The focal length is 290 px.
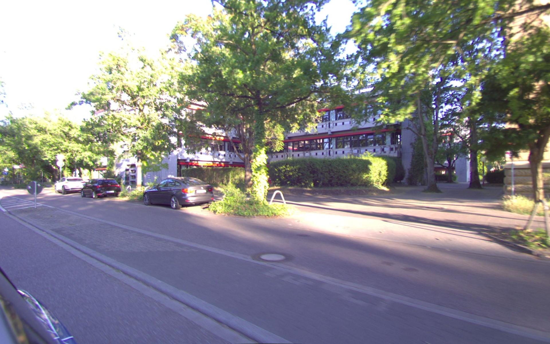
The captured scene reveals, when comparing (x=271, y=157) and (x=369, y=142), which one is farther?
(x=271, y=157)

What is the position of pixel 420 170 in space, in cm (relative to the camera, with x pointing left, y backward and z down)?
(-1906, -3637, -11)

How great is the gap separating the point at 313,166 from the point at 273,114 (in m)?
6.98

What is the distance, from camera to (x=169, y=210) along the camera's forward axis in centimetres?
1356

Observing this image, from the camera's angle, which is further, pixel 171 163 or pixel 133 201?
pixel 171 163

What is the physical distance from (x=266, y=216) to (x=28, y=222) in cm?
787

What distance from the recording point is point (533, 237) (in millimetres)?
6193

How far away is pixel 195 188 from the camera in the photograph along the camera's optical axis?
13272 millimetres

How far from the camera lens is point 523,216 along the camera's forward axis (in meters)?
9.95

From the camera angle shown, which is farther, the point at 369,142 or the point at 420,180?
the point at 369,142

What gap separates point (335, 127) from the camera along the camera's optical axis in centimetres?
4404

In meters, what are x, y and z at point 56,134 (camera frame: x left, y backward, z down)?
(21.85, -29.20, -3.62)

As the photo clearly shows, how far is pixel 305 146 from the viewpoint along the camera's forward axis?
4811 cm

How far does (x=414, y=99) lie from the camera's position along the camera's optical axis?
7.72m

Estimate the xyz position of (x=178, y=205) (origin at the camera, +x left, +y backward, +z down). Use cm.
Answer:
(430, -1327, 156)

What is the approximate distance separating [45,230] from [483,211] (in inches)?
590

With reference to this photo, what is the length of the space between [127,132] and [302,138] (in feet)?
104

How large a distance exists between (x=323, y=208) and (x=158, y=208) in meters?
8.33

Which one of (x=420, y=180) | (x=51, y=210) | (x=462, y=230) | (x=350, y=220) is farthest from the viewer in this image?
(x=420, y=180)

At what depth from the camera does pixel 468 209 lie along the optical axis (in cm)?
1204

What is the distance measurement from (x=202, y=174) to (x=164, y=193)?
1591cm

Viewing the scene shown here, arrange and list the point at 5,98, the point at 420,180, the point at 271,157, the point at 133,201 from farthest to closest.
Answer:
the point at 271,157 → the point at 420,180 → the point at 5,98 → the point at 133,201

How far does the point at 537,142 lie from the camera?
10.7 metres
